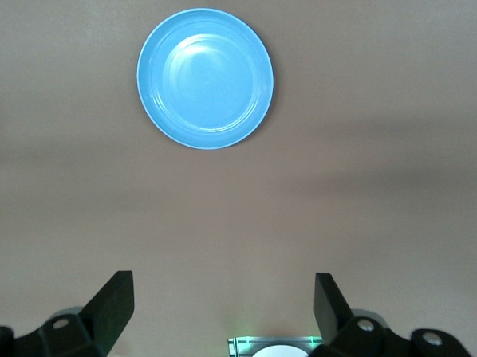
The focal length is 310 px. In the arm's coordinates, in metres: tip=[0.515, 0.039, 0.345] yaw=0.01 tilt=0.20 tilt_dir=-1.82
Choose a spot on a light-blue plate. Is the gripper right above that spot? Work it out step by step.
Light-blue plate: at (206, 77)
Where the gripper would land: (250, 137)
Gap right in the image: about -0.065 m
Gap up in the image: about 0.094 m
Image right, in the arm's axes = (cos(yaw), sin(yaw)) = (cos(0.01), sin(0.01)) = (1.000, 0.010)
Image up, in the arm's axes = (-sin(yaw), cos(yaw)) = (-0.010, 1.000)
Move = gap right * image right + gap up * image up = -0.065 * (1.000, 0.010) + 0.094 * (-0.010, 1.000) = (-0.066, 0.093) m
Target = tip + move = (0.515, 0.039) + (-0.066, 0.093) = (0.449, 0.132) m
Distance to move = sqrt((-0.066)^2 + 0.093^2) = 0.114 m
Lined up (within 0.02 m)? 0.114 >= 0.02, so no
